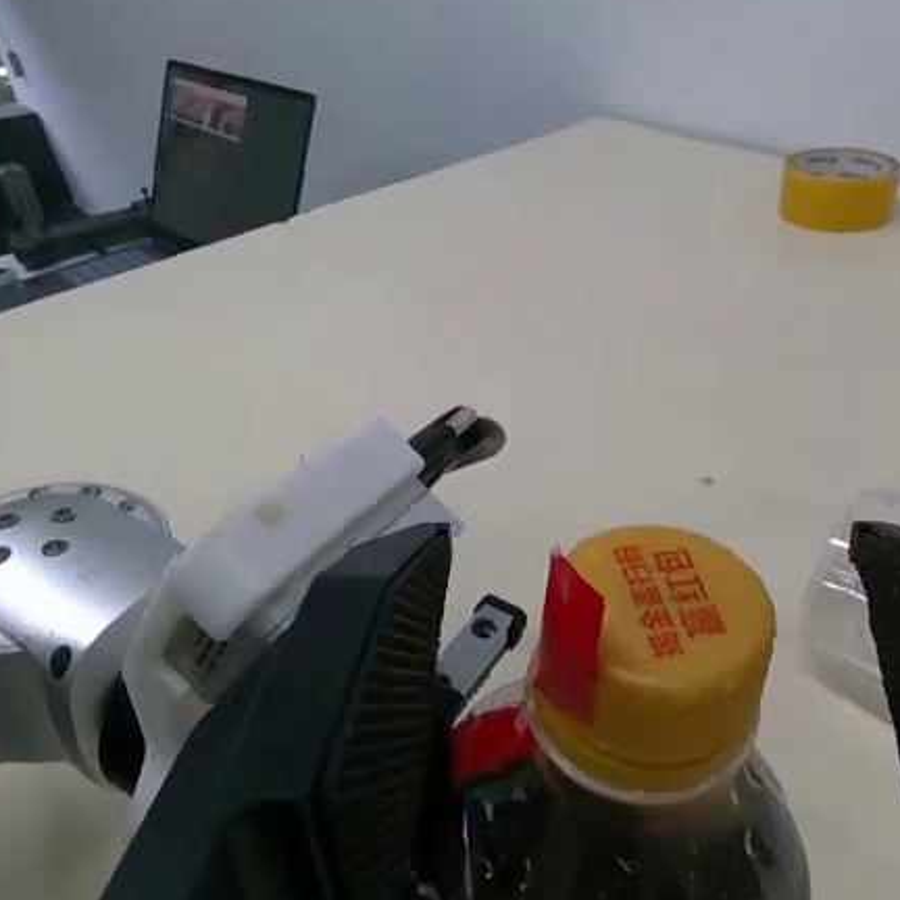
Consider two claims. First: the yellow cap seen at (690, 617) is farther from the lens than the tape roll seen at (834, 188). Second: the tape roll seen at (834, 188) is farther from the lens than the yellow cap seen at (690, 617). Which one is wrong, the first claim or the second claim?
the first claim

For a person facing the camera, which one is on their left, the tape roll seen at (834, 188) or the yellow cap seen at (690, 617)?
the tape roll

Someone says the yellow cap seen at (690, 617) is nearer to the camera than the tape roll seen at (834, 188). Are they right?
yes

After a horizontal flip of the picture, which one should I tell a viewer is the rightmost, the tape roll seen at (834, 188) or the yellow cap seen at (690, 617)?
the yellow cap

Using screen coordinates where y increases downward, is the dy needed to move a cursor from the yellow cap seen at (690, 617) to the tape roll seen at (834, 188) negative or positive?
negative

